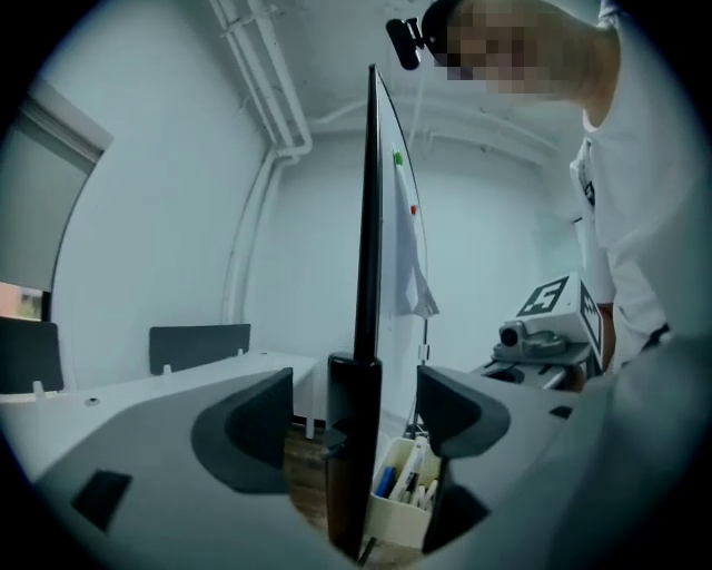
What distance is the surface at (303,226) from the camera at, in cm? 151.4
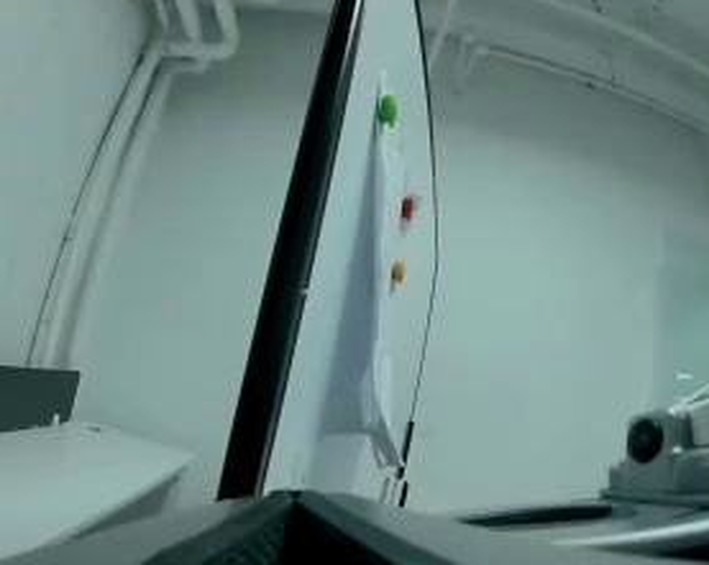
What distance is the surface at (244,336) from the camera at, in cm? 167.7
